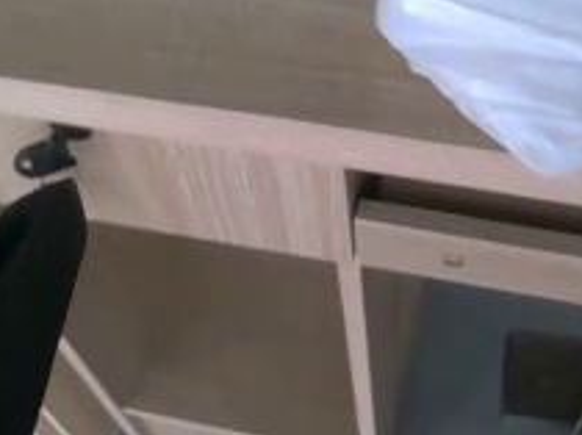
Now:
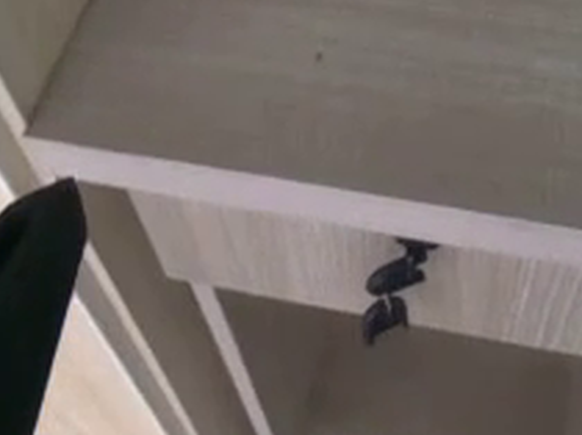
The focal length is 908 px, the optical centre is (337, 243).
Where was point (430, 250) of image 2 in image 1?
[85, 137]
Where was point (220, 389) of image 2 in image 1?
hidden
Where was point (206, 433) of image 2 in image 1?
hidden
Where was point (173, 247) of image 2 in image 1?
out of view
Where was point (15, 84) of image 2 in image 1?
out of view
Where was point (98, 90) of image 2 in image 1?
out of view
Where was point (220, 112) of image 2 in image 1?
out of view
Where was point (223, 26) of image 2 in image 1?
out of view
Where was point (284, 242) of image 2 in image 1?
out of view
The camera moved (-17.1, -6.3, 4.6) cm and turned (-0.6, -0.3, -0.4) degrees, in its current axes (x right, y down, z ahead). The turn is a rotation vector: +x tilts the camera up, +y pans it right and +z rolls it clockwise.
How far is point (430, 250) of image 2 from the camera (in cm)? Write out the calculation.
Same point in image 1: (85, 137)
Lens distortion: small
Corrected for the turn = (85, 137) rotated by (0.6, 0.3, 0.4) degrees = (91, 126)
Shift in x = 91 - 430 = -339 px
Pixels from centre = 91 - 337 = -246 px
Depth = (focal length × move right - pixels from centre × move ahead) / shift = (908 × (-17.1) - (-246) × 4.6) / (-339) = (-15526.8 - (-1131.6)) / (-339) = -14395.2 / (-339) = 42.5 cm
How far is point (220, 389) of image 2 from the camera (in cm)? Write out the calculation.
Same point in image 1: hidden, so can't triangulate
Estimated depth ≈ 74.1 cm
